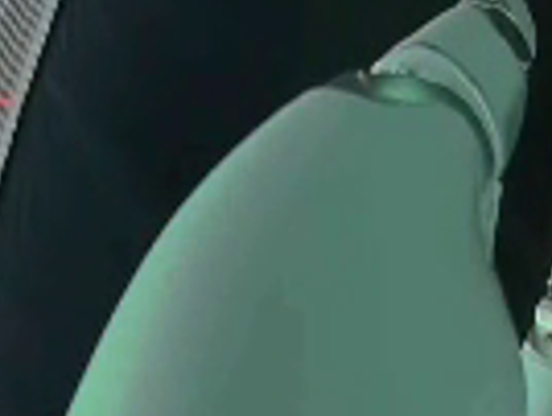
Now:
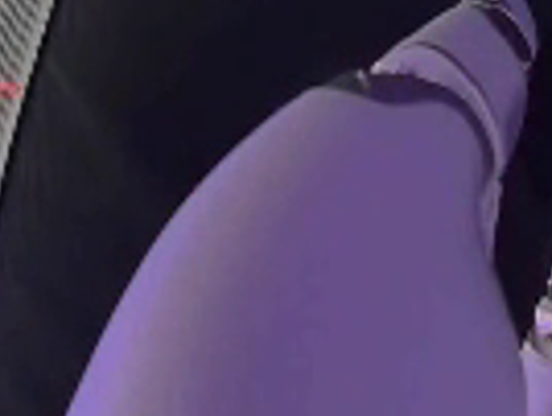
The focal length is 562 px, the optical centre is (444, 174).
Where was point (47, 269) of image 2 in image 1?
[40, 285]
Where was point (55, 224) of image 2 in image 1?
[49, 240]
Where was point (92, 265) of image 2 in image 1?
[86, 283]
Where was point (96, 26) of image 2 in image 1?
[95, 43]
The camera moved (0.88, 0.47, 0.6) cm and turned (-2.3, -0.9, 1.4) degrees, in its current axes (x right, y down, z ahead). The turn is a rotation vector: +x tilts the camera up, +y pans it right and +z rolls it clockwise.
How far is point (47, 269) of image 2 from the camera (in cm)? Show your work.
Match in image 1: (40, 285)
Lens distortion: too large to triangulate
Depth ≈ 90.4 cm
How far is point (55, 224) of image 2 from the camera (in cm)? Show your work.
Match in image 1: (49, 240)
Lens distortion: too large to triangulate
Depth ≈ 92.5 cm
